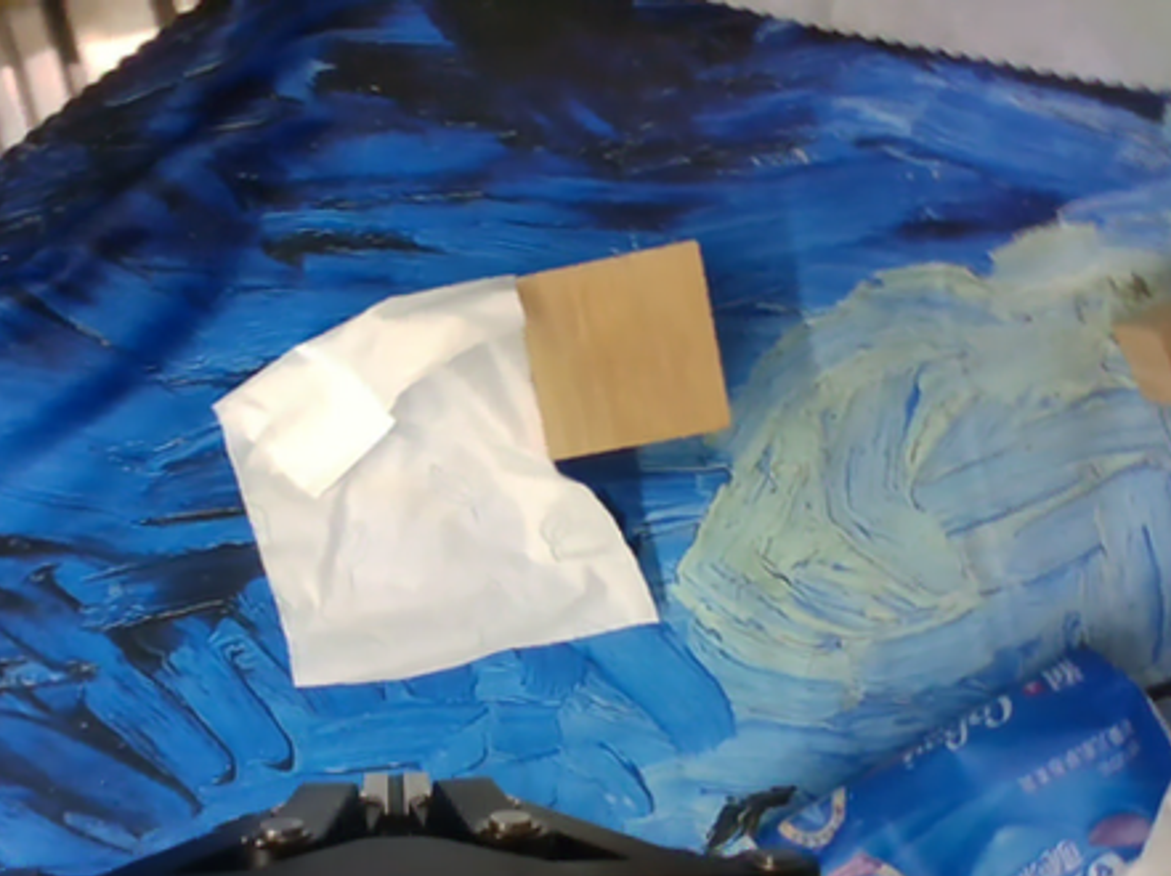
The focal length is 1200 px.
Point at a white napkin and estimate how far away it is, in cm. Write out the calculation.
Position in the image: (447, 558)
Edge pixels: (376, 306), (479, 658)
Apparent size = √((479 - 376)² + (658 - 306)²) = 367 px
Actual size ≈ 13.6 cm
Distance = focal length · actual size / apparent size = 1200 · 13.6 / 367 = 44.5 cm
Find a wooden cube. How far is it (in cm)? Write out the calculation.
Position in the image: (630, 386)
Edge pixels: (605, 260), (641, 445)
Apparent size = √((641 - 605)² + (445 - 260)²) = 188 px
Actual size ≈ 6.0 cm
Distance = focal length · actual size / apparent size = 1200 · 6.0 / 188 = 38.3 cm
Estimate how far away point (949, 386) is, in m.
0.426
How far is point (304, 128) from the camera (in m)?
0.430
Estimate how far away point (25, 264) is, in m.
0.415
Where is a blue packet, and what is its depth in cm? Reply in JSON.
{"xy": [1007, 813], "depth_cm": 40.0}
